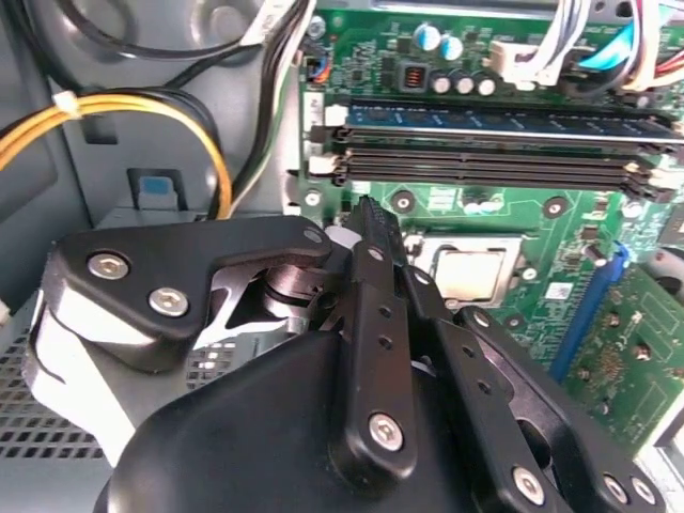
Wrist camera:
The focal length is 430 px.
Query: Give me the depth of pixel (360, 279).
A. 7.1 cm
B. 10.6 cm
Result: B.
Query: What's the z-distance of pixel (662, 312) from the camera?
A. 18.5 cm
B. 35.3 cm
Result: A.
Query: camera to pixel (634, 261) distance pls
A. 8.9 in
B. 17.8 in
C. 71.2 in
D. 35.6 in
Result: A.
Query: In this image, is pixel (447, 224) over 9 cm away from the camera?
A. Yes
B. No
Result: A.
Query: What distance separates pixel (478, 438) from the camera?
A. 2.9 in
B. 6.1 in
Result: A.
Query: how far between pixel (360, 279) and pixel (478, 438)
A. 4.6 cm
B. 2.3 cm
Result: A.
